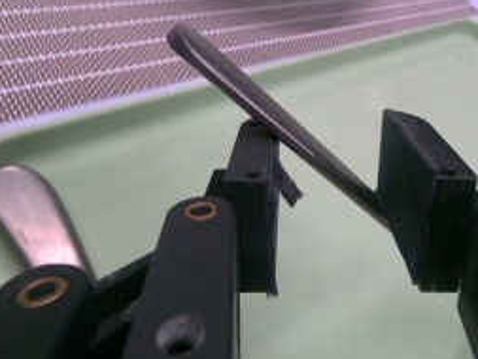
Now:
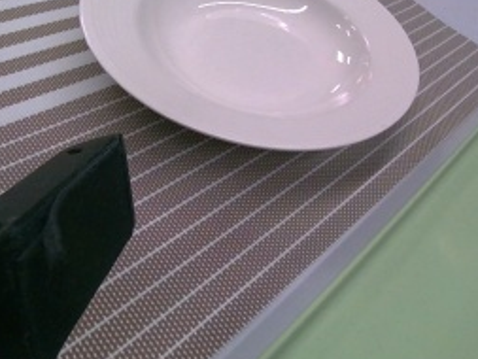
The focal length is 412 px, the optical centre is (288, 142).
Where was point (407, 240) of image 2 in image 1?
[343, 80]
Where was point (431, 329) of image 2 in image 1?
[347, 144]
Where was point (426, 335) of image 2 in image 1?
[340, 146]
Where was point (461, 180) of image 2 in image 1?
[407, 61]
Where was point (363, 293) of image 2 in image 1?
[290, 99]
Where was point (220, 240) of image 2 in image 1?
[163, 21]
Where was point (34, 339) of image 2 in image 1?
on the gripper
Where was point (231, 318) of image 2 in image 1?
[158, 75]
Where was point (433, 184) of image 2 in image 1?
[379, 50]
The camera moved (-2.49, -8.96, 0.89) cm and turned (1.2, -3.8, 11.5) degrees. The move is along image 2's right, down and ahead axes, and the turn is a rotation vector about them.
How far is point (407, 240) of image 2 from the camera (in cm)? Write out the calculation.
Same point in image 1: (343, 80)
Lens distortion: small
Without the rotation = (343, 80) rotated by (-1.2, 3.8, -11.5) degrees = (358, 76)
Shift in y = 76 - 240 = -164 px
Pixels from centre = 76 - 142 = -66 px
Depth = (focal length * move down - pixels from centre * move ahead) / shift = (412 * (-8.96) - (-66) * 0.89) / (-164) = (-3691.52 - (-58.74)) / (-164) = -3632.78 / (-164) = 22.2 cm
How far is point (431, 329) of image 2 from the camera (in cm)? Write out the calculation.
Same point in image 1: (347, 144)
Lens distortion: small
Without the rotation = (347, 144) rotated by (-1.2, 3.8, -11.5) degrees = (375, 138)
Shift in y = 138 - 329 = -191 px
Pixels from centre = 138 - 142 = -4 px
Depth = (focal length * move down - pixels from centre * move ahead) / shift = (412 * (-8.96) - (-4) * 0.89) / (-191) = (-3691.52 - (-3.56)) / (-191) = -3687.96 / (-191) = 19.3 cm
